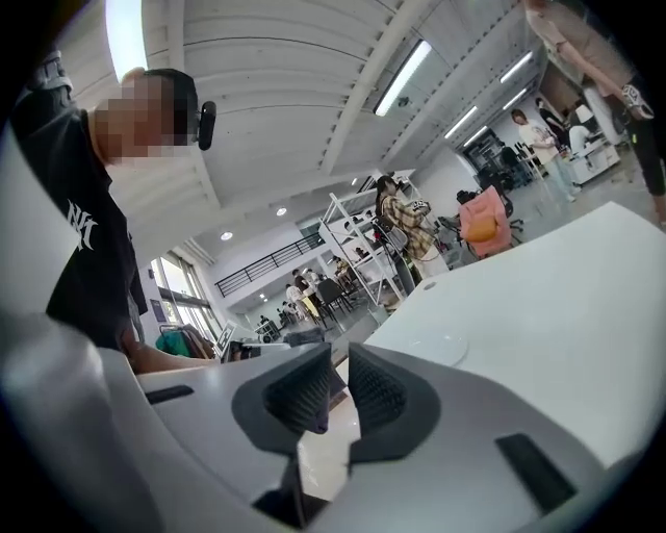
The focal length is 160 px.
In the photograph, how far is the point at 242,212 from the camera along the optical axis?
213.2 centimetres

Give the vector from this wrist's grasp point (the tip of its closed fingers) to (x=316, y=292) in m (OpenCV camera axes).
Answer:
(-0.336, 0.416, 2.758)

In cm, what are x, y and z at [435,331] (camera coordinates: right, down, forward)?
(25.9, 16.8, 34.9)

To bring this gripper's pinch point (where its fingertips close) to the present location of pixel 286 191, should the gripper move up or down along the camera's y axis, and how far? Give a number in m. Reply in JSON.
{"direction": "up", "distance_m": 1.293}

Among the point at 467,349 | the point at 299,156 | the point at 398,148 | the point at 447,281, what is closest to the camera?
the point at 467,349

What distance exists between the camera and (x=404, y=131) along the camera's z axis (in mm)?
2690

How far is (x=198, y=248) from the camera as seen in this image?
15.906ft

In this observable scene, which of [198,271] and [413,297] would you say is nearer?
[413,297]

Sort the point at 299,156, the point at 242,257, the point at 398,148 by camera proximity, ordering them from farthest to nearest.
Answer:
the point at 242,257
the point at 398,148
the point at 299,156

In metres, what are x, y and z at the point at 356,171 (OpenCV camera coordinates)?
(0.447, -2.039, 3.035)

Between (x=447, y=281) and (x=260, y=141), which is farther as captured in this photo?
(x=260, y=141)

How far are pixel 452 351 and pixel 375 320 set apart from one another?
216.4cm

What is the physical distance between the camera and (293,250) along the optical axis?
737.6 cm

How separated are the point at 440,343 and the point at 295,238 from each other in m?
7.739

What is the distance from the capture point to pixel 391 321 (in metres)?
0.561

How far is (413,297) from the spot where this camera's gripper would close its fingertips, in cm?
61.5

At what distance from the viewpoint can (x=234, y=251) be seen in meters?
6.565

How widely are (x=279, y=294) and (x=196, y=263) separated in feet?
12.911

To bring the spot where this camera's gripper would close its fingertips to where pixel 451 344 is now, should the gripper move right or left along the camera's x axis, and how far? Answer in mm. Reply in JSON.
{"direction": "right", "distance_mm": 258}

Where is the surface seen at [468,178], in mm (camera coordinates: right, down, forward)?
(4460, -2953, 3894)

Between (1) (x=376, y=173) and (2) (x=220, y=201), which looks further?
(1) (x=376, y=173)

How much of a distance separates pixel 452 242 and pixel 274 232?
7.165 meters

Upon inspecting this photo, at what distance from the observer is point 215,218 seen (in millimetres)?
1864

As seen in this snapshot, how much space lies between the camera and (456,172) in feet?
13.335

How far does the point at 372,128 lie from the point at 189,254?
696.2 cm

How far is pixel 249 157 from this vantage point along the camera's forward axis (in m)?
1.681

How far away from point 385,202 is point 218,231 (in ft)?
21.127
